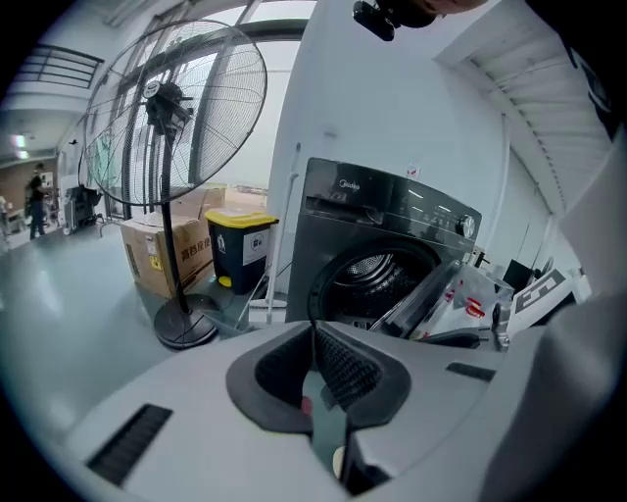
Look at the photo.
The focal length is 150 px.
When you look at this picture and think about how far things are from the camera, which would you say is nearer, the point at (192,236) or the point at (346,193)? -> The point at (346,193)
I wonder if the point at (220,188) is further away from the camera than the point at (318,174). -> Yes
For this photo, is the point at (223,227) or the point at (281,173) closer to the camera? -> The point at (223,227)
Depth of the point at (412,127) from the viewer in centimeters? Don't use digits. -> Eighty-five centimetres
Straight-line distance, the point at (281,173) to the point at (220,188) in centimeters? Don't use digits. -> Fifty-eight centimetres
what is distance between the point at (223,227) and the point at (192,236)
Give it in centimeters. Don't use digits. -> Thirty-three centimetres
